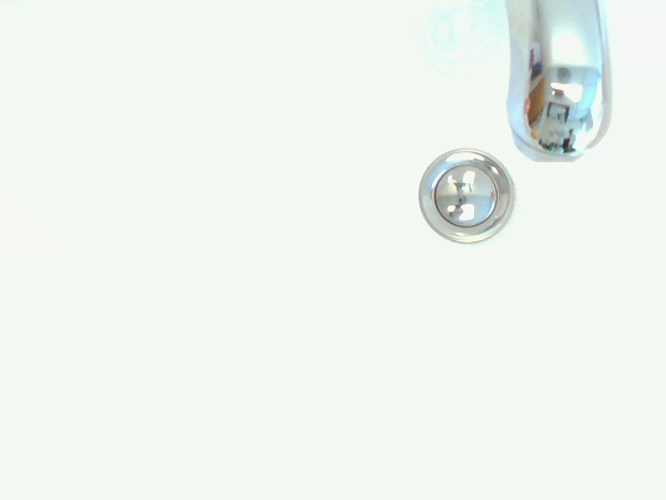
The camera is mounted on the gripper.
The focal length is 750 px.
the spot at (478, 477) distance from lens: 43.8 cm
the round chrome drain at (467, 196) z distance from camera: 44.4 cm
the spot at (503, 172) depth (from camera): 44.4 cm
